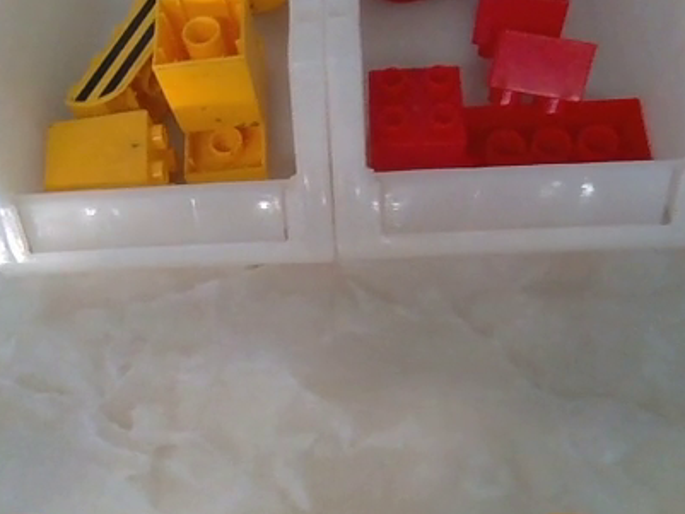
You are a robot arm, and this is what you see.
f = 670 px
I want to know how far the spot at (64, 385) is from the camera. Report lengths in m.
Approx. 0.242 m.

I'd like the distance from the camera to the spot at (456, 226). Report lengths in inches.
Approx. 8.7 in.

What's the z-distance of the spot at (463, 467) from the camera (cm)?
Approx. 22.4 cm.

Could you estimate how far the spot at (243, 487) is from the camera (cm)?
Approx. 22.4 cm.

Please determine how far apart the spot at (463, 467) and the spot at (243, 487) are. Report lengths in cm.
Approx. 7.5 cm.

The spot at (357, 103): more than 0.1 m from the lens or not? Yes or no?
Yes.

